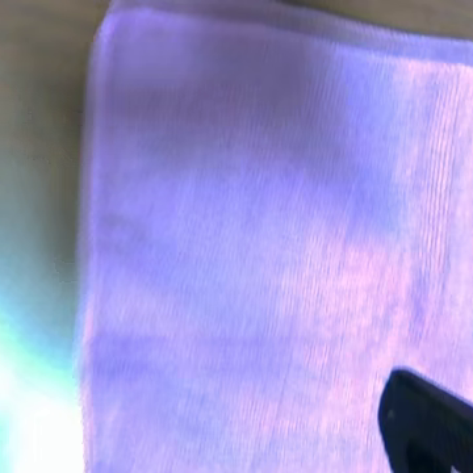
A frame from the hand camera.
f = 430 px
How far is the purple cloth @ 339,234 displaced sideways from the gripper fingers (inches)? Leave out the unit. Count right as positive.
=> 3
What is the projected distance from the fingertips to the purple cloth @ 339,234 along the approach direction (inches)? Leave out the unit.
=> 4
